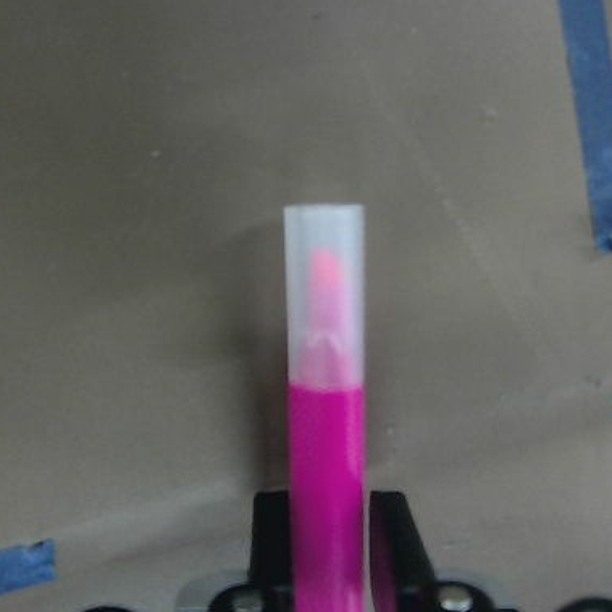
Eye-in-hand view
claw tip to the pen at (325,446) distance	25 mm
